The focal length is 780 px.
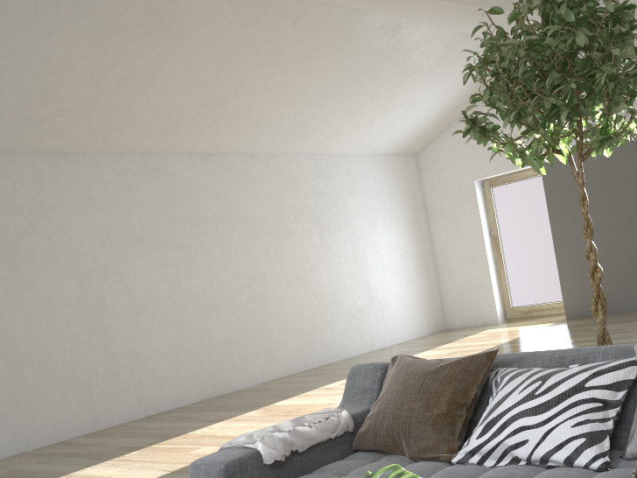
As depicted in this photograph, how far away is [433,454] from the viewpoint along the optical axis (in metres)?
2.46

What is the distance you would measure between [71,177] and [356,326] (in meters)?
4.23

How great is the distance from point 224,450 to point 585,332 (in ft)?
21.5

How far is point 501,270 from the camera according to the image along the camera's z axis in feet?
37.3

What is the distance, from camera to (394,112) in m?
10.5

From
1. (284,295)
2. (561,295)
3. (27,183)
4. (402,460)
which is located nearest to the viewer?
(402,460)

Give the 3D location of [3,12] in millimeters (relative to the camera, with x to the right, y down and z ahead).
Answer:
(-2302, -1652, 6199)

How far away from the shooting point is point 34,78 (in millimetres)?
6988

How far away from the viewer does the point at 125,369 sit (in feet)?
26.8

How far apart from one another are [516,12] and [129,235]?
21.2 ft

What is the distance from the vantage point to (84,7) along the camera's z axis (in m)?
6.48

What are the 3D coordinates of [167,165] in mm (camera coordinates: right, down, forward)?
(-1653, -796, 8962)

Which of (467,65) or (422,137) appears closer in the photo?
(467,65)

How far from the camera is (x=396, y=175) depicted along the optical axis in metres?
11.7

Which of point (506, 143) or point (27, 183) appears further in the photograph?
point (27, 183)

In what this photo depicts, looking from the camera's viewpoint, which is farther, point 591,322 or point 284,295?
point 284,295

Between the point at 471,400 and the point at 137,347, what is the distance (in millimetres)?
6295

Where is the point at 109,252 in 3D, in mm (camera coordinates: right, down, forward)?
(-2124, 152, 8293)

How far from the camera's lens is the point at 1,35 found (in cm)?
640

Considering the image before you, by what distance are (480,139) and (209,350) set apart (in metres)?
6.49

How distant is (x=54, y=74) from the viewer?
23.1 feet

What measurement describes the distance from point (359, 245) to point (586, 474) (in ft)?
29.3

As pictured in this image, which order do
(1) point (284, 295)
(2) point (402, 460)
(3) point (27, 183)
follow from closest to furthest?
1. (2) point (402, 460)
2. (3) point (27, 183)
3. (1) point (284, 295)
